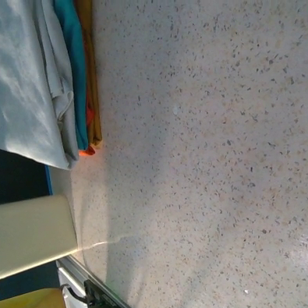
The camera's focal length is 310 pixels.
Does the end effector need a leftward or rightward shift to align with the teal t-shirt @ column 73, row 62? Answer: left
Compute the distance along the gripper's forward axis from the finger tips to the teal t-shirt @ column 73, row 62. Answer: 31.9 centimetres
